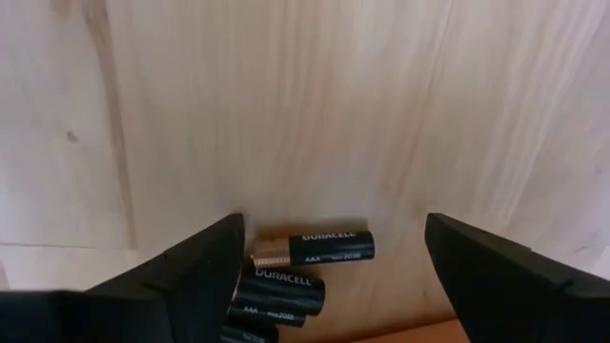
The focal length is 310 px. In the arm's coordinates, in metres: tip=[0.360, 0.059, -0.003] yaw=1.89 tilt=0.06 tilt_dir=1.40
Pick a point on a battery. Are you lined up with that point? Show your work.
Battery: at (320, 248)
Going straight down, the gripper lands at: (335, 224)
Gap right in the image ~ -0.005 m
Gap up in the image ~ -0.007 m
Image right, in the arm's axes = (cos(yaw), sin(yaw)) = (cos(1.89), sin(1.89)) = (-0.314, 0.949)
Image up, in the arm's axes = (-sin(yaw), cos(yaw)) = (-0.949, -0.314)
Move = gap right * image right + gap up * image up = -0.005 * (-0.314, 0.949) + (-0.007) * (-0.949, -0.314) = (0.008, -0.003) m
New position = tip + move = (0.360, 0.059) + (0.008, -0.003) = (0.368, 0.056) m
Length of the move = sqrt(0.008**2 + (-0.003)**2) = 0.009 m
Lined up (within 0.02 m)? 0.009 < 0.02, so yes
